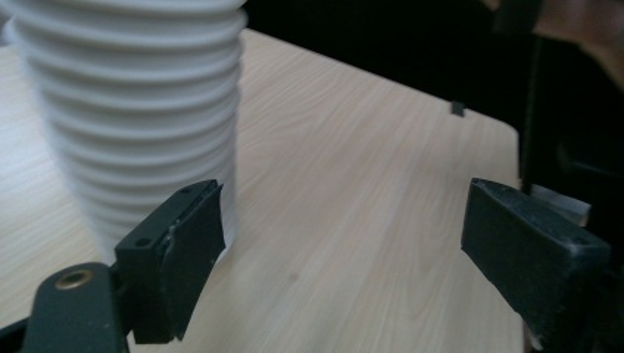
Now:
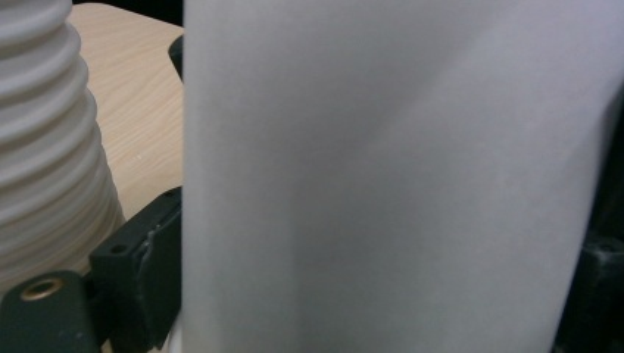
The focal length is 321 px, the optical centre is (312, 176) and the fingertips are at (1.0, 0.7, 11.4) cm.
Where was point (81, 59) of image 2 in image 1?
[241, 64]
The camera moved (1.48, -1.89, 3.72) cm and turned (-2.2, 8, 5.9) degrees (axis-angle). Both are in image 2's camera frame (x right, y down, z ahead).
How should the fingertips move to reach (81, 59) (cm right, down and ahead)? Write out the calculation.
Same point in image 1: (241, 64)
Lens distortion: small
Corrected for the turn = (241, 64) rotated by (2.2, -8, -5.9) degrees = (178, 55)
Disparity in x = 178 − 81 = 97 px
Pixels from centre = 178 − 312 = -134 px
Depth = (focal length × move right − pixels from centre × move ahead) / disparity = (321 × 1.48 − (-134) × 3.72) / 97 = (475.08 − (-498.48)) / 97 = 973.56 / 97 = 10.0 cm
Right of the camera = (x − centre x) × depth / focal length = (81 − 312) × 10.0 / 321 = -7.2 cm
Down from the camera = (y − centre y) × depth / focal length = (59 − 176) × 10.0 / 321 = -3.6 cm
From the fingertips = (right, down, depth) − fingertips = (-7.2, -3.6, 10.0) − (1.0, 0.7, 11.4) = (-8.2, -4.3, -1.4) cm
Would closing now pinch that exact spot? no
